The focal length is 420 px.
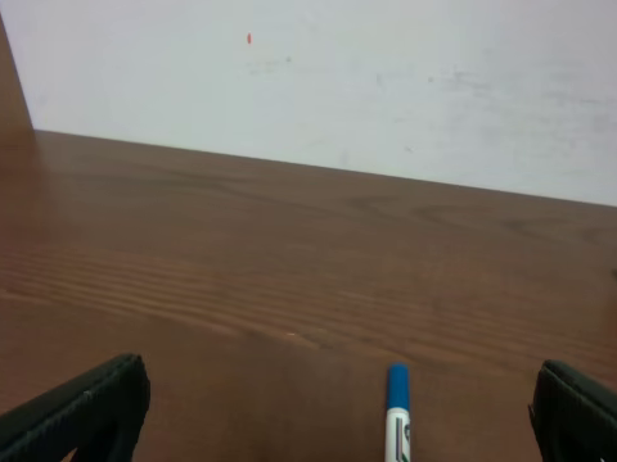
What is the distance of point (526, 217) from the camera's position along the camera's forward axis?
52.2 centimetres

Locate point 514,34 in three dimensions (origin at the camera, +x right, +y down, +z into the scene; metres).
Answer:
(0.248, -0.238, 0.483)

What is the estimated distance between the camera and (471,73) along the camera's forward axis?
517 mm

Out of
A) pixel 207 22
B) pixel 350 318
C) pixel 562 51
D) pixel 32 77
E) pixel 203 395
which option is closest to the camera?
pixel 203 395

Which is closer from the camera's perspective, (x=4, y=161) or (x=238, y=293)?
(x=238, y=293)

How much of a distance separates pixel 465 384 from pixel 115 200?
43.1 centimetres

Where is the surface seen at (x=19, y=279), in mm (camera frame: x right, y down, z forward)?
(-252, 42, 380)

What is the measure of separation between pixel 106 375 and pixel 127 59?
24.57 inches

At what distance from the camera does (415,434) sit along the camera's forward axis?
0.859 feet

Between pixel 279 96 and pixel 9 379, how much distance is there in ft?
1.447

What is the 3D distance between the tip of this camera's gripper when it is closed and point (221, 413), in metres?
0.205

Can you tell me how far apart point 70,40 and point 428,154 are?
52.9 cm

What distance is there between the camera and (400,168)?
1.976 ft

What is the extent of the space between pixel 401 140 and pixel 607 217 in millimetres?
298

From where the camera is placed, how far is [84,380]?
0.262 feet

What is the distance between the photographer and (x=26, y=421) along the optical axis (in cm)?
6.6

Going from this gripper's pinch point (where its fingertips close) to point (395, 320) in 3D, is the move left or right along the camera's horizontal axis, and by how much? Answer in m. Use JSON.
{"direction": "right", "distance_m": 0.068}

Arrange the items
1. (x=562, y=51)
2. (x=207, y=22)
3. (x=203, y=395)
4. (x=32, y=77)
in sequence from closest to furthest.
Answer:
1. (x=203, y=395)
2. (x=562, y=51)
3. (x=207, y=22)
4. (x=32, y=77)

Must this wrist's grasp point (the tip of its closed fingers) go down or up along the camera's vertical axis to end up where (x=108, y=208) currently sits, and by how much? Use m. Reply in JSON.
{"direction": "up", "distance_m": 0.060}

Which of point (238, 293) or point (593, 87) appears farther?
point (593, 87)

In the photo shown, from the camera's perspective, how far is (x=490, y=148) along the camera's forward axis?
22.01 inches

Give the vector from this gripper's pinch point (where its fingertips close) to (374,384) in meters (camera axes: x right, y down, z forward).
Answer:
(0.042, 0.076, 0.200)

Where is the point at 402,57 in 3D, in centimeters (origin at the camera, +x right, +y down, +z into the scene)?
(12.1, -22.2, 52.4)

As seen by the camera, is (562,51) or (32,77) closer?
(562,51)

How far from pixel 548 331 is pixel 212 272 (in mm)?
306

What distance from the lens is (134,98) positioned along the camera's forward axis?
632 millimetres

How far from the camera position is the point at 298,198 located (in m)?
0.538
